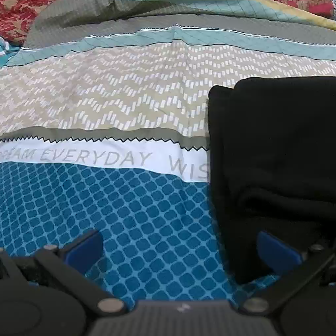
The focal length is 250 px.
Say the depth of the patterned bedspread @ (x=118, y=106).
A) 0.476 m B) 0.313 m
B)
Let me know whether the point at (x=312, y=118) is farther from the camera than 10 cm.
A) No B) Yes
B)
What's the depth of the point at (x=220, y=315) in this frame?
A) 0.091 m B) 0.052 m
B)
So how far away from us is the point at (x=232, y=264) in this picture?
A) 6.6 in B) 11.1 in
A)
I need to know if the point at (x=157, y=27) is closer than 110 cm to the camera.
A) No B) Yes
B)
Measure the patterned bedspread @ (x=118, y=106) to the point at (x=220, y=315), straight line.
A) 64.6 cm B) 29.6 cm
B)
